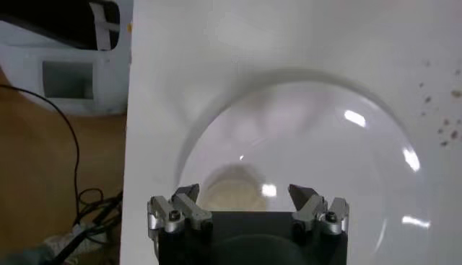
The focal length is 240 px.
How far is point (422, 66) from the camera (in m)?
0.312
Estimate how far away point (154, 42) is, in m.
0.303
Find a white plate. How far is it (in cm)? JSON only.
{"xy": [305, 135], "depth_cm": 30.6}
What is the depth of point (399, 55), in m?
0.311
